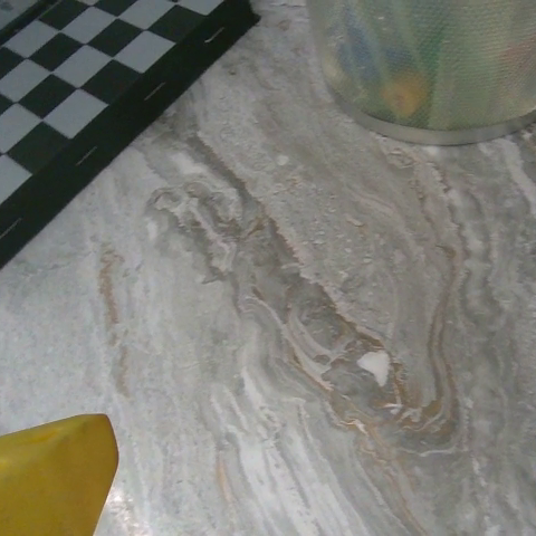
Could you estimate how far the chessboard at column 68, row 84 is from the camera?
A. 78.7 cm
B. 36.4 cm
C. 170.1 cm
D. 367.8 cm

B

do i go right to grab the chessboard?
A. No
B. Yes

A

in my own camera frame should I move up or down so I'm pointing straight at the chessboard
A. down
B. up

B

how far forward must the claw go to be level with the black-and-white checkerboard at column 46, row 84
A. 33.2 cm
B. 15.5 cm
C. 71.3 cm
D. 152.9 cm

A

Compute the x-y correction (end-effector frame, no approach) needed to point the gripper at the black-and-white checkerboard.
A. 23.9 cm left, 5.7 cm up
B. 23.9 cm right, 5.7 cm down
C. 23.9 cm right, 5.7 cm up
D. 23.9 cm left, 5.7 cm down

A

